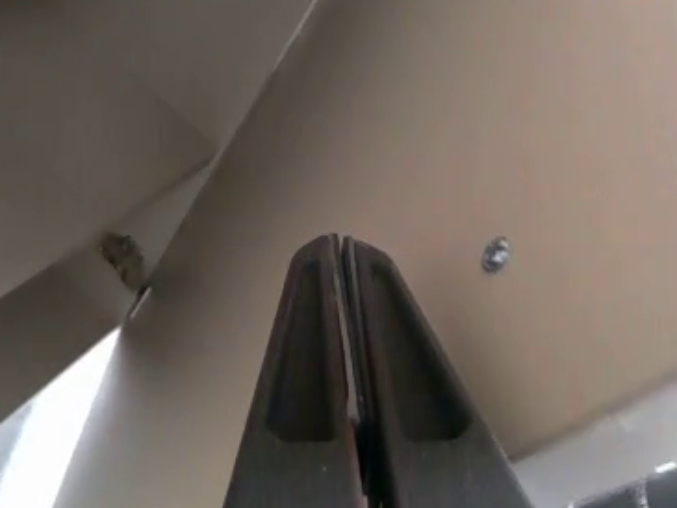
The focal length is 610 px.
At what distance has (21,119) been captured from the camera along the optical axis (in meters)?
0.395

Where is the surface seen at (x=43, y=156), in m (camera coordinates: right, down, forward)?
(-0.195, -0.064, 0.387)

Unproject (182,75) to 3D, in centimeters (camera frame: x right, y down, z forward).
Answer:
(-12.7, -14.5, 48.9)

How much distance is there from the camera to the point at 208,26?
0.462 metres

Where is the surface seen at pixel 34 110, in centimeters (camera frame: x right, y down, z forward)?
(-21.1, -9.9, 40.7)

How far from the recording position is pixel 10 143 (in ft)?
1.240

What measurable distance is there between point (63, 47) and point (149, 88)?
71 millimetres

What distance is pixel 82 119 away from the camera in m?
0.430

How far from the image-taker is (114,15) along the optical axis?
471 mm

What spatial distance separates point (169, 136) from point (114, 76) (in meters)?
0.064

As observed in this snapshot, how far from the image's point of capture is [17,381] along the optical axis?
533mm

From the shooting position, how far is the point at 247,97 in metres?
0.491

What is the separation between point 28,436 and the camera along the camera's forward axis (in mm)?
618

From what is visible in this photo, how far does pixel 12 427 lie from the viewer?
613mm

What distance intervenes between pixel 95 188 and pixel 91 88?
10.3cm
